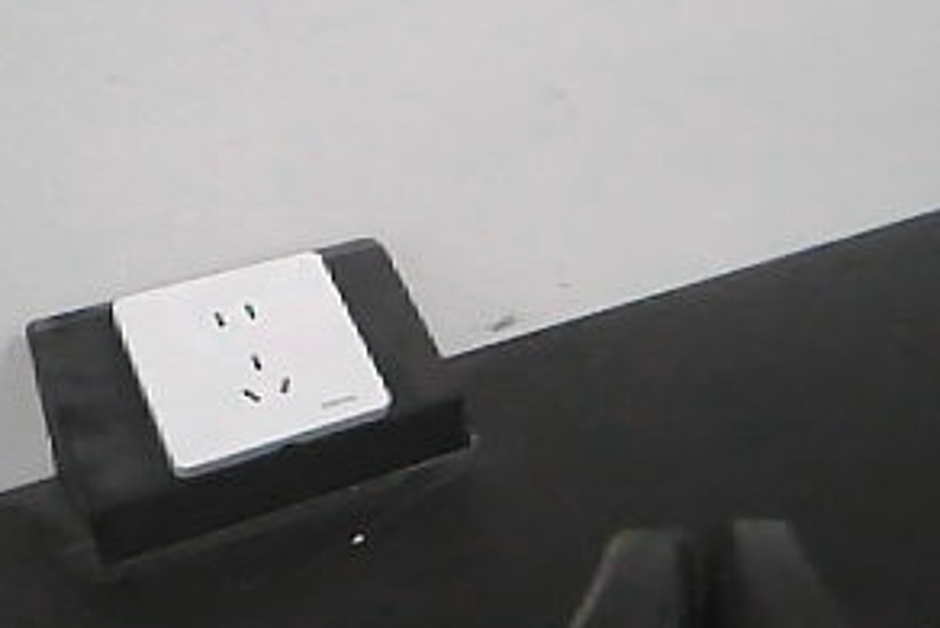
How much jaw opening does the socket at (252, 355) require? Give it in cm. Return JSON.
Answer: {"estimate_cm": 8.5}
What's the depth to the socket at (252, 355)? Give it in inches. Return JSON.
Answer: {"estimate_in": 24.7}
